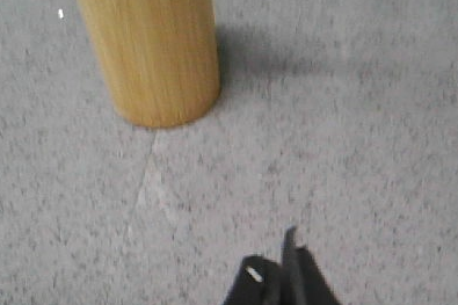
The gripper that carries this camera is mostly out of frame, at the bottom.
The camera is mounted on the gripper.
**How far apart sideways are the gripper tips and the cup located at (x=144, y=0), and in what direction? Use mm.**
For the cup located at (x=144, y=0): 72 millimetres to the left.

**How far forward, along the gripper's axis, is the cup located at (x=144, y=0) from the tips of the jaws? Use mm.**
That'd be 220 millimetres.

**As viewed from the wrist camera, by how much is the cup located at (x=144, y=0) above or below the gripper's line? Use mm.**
Looks like 33 millimetres up.

